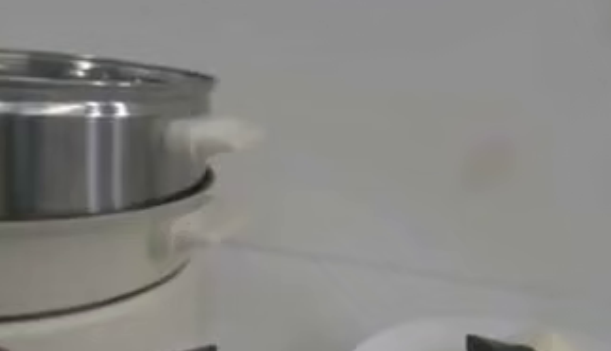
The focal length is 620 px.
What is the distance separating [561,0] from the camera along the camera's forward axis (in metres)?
0.662

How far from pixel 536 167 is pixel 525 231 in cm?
7.5

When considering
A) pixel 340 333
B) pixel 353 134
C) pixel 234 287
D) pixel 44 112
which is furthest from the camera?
pixel 353 134

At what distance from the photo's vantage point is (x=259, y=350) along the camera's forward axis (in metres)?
0.532

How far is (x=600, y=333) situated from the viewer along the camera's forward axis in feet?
2.082

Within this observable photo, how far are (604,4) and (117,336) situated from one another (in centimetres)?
58.2

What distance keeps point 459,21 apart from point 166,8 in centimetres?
33.6

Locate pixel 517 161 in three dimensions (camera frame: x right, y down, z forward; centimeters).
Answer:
(23.9, -1.5, 69.8)

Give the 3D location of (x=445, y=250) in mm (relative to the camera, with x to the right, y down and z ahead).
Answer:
(166, 88, 729)

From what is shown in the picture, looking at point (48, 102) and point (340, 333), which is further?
point (340, 333)

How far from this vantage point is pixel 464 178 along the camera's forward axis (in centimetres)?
71.1

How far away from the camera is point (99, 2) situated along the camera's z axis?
2.469 ft

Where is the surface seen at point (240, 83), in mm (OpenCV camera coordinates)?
(-76, -107, 742)

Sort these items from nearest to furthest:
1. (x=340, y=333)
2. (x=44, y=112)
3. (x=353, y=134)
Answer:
(x=44, y=112), (x=340, y=333), (x=353, y=134)

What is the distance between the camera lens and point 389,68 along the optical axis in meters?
0.706

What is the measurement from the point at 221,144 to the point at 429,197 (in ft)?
1.297

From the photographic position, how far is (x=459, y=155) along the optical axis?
70.8cm

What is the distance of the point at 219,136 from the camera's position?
38.2 centimetres

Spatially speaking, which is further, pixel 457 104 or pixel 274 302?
pixel 457 104

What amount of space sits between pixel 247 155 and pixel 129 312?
385mm

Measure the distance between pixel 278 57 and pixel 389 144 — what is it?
163mm

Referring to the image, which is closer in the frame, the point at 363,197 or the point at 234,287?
the point at 234,287

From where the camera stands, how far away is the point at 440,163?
71.3 cm
